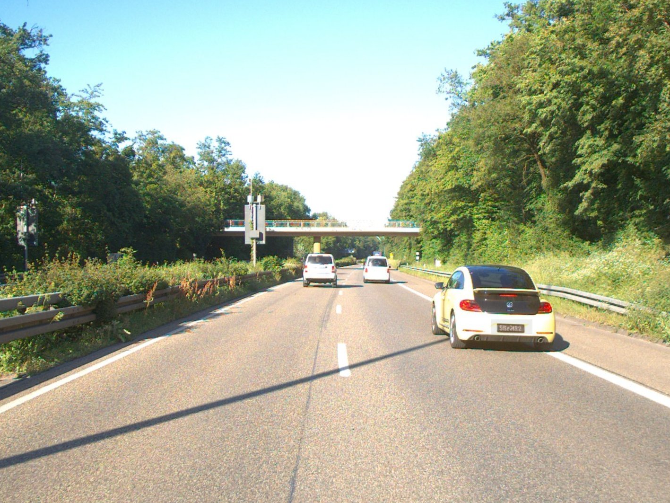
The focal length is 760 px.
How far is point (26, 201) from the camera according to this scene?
46.2 meters

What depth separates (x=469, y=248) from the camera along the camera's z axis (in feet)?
212

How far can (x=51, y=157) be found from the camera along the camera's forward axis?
42005 mm

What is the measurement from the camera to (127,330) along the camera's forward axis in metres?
13.7

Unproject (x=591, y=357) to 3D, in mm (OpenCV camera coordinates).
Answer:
(4325, 1692, 12969)

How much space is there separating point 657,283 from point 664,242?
37.6 feet

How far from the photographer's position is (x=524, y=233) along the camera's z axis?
152ft

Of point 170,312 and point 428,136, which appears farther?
point 428,136

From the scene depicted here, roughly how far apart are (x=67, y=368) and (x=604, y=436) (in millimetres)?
6905

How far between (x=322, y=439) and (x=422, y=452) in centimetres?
92

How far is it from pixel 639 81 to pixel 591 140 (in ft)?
18.5

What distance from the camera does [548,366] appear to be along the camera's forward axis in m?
11.5

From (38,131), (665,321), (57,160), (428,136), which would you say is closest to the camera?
(665,321)

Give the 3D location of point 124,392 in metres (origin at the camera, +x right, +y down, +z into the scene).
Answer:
(-2.37, 1.52, 8.54)

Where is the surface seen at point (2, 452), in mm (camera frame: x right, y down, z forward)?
(-2599, 1494, 5894)

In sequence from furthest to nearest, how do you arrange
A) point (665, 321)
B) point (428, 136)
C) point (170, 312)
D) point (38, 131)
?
point (428, 136), point (38, 131), point (170, 312), point (665, 321)

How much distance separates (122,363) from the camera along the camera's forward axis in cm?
1087

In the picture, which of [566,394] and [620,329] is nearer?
[566,394]

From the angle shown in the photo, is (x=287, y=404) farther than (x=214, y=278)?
No

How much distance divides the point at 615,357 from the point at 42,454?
9942mm

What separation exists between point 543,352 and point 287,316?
7995 mm

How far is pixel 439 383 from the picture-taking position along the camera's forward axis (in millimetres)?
9729

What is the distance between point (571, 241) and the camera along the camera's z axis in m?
38.7
